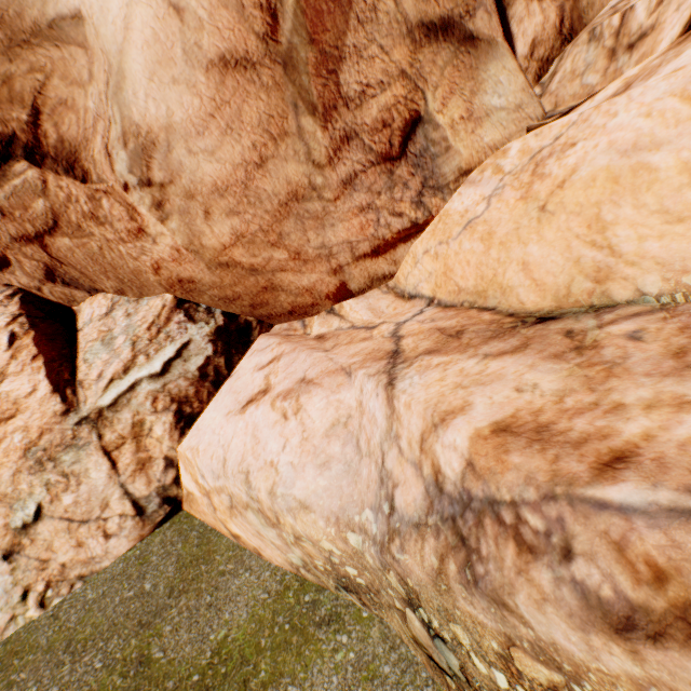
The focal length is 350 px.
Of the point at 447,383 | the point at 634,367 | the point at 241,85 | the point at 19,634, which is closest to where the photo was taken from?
the point at 634,367

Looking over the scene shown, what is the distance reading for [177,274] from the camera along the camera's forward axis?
6.73 m

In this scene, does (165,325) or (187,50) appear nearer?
(187,50)

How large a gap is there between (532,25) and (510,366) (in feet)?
29.4

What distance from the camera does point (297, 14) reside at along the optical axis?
4996mm

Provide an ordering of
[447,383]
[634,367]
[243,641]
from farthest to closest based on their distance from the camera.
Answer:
[243,641] → [447,383] → [634,367]

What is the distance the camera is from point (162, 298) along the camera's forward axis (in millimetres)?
7035

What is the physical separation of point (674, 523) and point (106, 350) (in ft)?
26.0

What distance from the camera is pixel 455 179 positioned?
652 cm

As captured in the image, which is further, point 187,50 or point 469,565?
point 187,50

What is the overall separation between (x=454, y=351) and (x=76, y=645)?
6847 mm

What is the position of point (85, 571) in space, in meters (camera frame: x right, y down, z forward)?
(-4.46, 3.88, 5.93)

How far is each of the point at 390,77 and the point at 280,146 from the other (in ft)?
7.84

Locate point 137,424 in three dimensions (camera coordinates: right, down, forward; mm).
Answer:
(-3774, 1441, 6273)

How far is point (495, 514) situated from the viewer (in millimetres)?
2270

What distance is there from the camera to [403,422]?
3.59m

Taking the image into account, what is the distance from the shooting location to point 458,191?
656 cm

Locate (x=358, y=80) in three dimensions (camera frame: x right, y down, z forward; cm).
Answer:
(22, -438, 571)

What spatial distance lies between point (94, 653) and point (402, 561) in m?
5.11

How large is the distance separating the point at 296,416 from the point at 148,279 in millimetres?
4165

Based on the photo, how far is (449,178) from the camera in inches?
255

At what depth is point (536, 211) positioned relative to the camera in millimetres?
4781

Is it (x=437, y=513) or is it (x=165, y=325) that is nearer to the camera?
(x=437, y=513)
